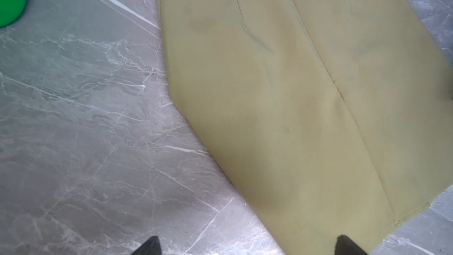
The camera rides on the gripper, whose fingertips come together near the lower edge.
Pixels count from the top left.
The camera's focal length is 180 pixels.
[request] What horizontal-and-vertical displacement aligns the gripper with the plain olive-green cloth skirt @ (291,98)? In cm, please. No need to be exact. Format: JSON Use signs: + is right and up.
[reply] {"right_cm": 5, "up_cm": 4}
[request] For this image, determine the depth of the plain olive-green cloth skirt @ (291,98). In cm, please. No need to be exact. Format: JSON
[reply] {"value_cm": 21}
